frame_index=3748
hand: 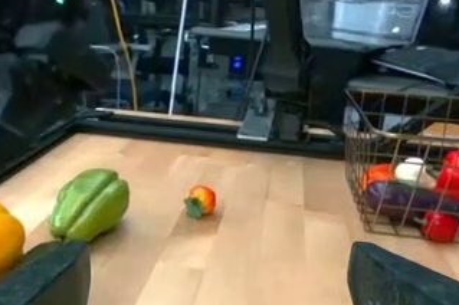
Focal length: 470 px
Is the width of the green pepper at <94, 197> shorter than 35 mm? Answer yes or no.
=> no
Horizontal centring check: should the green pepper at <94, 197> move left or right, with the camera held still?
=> right
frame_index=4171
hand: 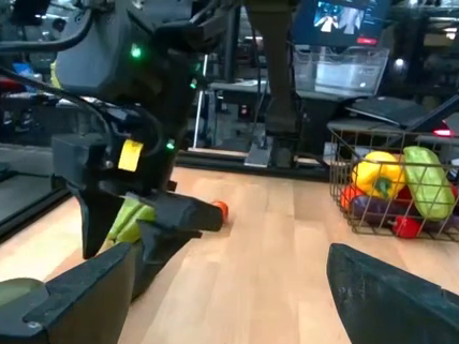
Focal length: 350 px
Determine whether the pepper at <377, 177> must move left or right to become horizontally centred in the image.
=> left
